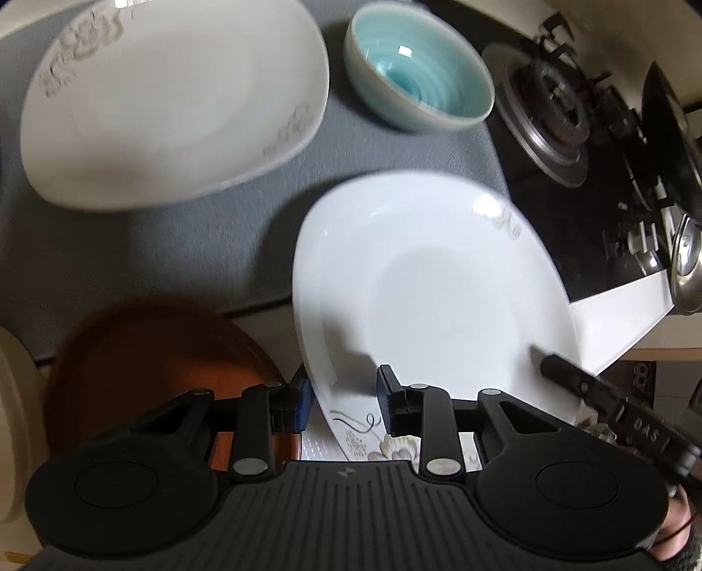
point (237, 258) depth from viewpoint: 172 millimeters
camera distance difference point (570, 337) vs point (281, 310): 33 millimeters
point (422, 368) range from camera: 183 millimeters
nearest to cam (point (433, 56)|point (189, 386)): point (189, 386)
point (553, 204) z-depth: 290 millimeters
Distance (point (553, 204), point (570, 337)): 156 millimeters
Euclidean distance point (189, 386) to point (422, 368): 128 millimeters
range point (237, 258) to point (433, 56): 224 millimeters
